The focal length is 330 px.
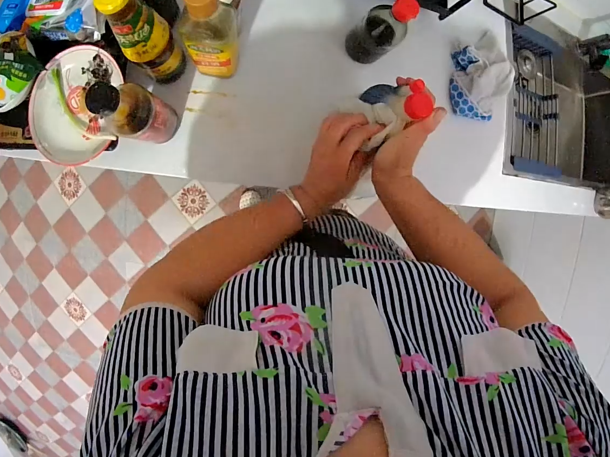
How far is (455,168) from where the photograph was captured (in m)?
0.617

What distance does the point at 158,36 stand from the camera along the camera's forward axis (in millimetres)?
318

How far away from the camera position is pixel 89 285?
1.297 m

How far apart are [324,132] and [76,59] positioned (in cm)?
39.5

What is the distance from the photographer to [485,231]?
1.647 metres

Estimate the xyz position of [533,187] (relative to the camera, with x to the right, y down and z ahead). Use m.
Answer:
(0.546, -0.078, 0.656)

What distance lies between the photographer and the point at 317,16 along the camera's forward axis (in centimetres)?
49.1

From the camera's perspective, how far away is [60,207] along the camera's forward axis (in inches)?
49.01

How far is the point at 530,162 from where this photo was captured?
2.318ft

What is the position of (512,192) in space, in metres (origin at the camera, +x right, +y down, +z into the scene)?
(0.462, -0.065, 0.638)

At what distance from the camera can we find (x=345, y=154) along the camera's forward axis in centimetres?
40.2

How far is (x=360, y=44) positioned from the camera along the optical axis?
17.36 inches

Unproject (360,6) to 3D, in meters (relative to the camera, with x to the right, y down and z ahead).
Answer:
(0.098, -0.396, 0.496)
